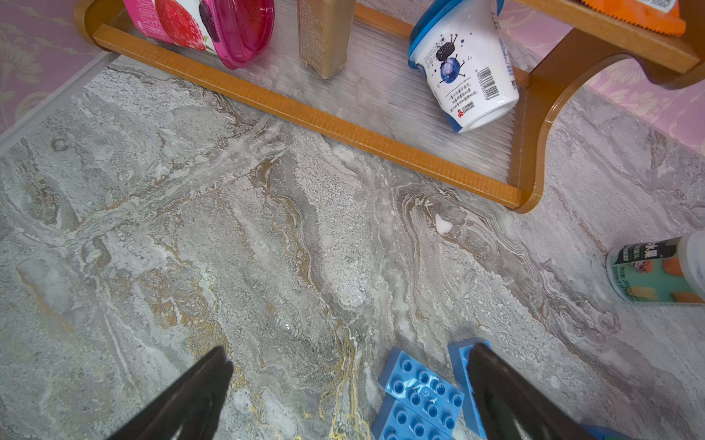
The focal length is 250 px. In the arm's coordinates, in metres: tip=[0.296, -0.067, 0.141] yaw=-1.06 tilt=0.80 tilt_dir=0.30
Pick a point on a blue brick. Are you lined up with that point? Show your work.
Blue brick: pixel (409, 382)
Spot straight below the gripper: (318, 324)
Error right in the image ≈ 0.073 m
Error up in the image ≈ -0.040 m
Image right, in the arm's axes = (cos(yaw), sin(yaw)) = (cos(-1.06), sin(-1.06)) = (0.489, -0.872)
Image up, in the arm's axes = (-sin(yaw), cos(yaw)) = (0.872, 0.489)
Move = error right · image right + error up · image up = 0.073 · (0.489, -0.872) + (-0.040) · (0.872, 0.489) = (0.001, -0.083) m
Target = tip + move = (0.296, -0.067) + (0.001, -0.083) = (0.297, -0.150) m
Distance to move = √(0.001² + (-0.083)²) = 0.083 m
Lined up (within 0.02 m)? 0.083 ≥ 0.02, so no
